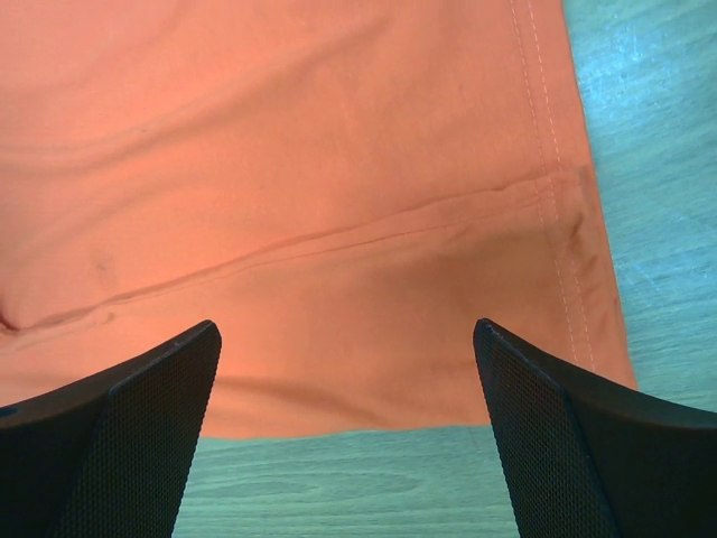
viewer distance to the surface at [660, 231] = 16.9 centimetres
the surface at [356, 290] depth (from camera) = 21.9 centimetres
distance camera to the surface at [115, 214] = 26.2 centimetres
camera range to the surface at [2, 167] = 28.7 centimetres
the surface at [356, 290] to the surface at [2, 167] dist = 25.7 centimetres
